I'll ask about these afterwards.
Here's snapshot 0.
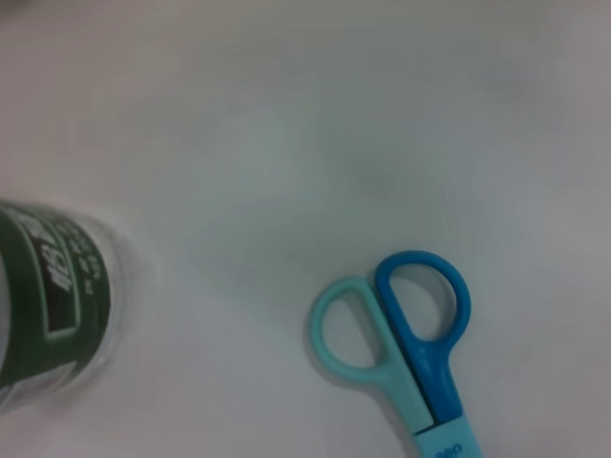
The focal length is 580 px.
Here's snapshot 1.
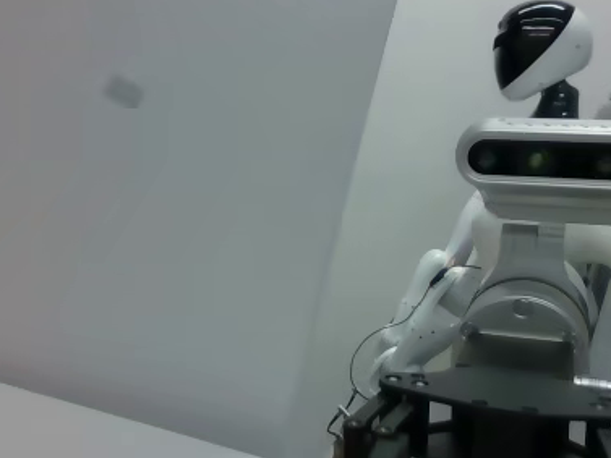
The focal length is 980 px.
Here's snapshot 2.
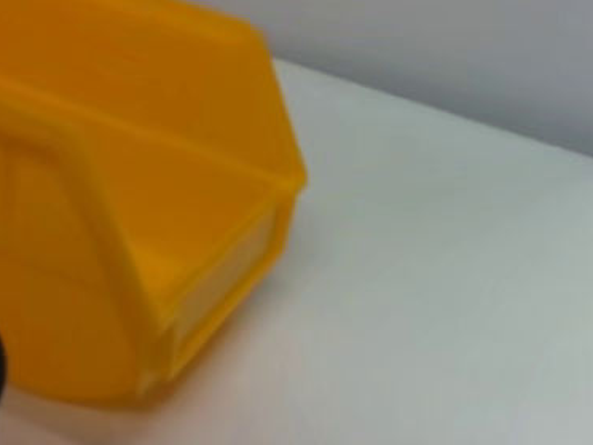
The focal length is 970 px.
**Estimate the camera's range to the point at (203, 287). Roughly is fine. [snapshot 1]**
0.84 m

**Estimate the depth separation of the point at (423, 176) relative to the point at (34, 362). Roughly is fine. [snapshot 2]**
0.25 m

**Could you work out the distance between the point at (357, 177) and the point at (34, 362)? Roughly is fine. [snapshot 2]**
0.28 m

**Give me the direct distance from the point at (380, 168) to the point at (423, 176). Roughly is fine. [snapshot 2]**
0.03 m

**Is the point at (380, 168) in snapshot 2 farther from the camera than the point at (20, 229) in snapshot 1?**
no

